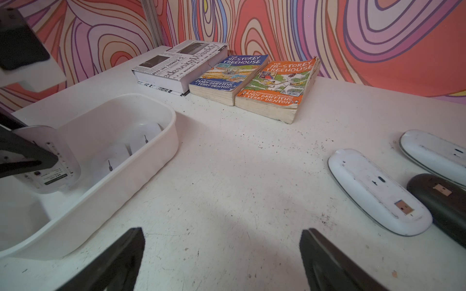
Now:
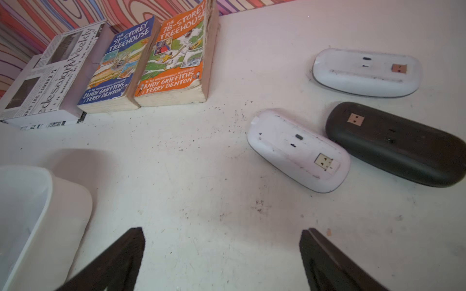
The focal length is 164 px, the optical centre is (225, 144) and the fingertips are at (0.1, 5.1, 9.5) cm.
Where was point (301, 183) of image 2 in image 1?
[373, 218]
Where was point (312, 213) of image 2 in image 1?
[379, 249]
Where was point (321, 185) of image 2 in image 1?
[398, 226]
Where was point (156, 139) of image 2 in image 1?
[240, 131]
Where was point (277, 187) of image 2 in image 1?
[345, 213]
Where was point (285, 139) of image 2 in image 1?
[367, 175]
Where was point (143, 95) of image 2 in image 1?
[244, 97]
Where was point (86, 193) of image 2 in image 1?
[177, 141]
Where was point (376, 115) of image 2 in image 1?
[464, 194]
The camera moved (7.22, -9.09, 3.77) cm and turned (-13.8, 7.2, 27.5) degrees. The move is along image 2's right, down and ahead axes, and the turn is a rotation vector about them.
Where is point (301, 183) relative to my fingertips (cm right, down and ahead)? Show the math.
Same point in image 1: (373, 218)
Lens distortion: small
With the camera's turn undone = (373, 218) rotated by (13.8, -7.2, -27.5) degrees = (343, 110)
Parallax in y = 110 - 183 = -73 px
Pixels from centre = 110 - 144 = -34 px
Depth = (focal length * move down - pixels from centre * move ahead) / parallax = (164 * (-9.09) - (-34) * 3.77) / (-73) = (-1490.76 - (-128.18)) / (-73) = -1362.58 / (-73) = 18.7 cm
Right of the camera ≈ 8.7 cm
Down from the camera ≈ 4.2 cm
Offset = (right, down, depth) - fingertips = (8.7, 4.2, 18.7) - (0.1, 5.1, 9.5) = (8.6, -0.9, 9.2) cm
Would closing now pinch that exact spot? no
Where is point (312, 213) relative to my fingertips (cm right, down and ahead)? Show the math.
Same point in image 1: (379, 249)
Lens distortion: small
With the camera's turn undone = (379, 249) rotated by (13.8, -7.2, -27.5) degrees = (354, 131)
Parallax in y = 131 - 213 = -82 px
Pixels from centre = 131 - 144 = -13 px
Depth = (focal length * move down - pixels from centre * move ahead) / parallax = (164 * (-9.09) - (-13) * 3.77) / (-82) = (-1490.76 - (-49.01)) / (-82) = -1441.75 / (-82) = 17.6 cm
Right of the camera ≈ 9.5 cm
Down from the camera ≈ 6.9 cm
Offset = (right, down, depth) - fingertips = (9.5, 6.9, 17.6) - (0.1, 5.1, 9.5) = (9.4, 1.8, 8.1) cm
Would closing now pinch that exact spot? no
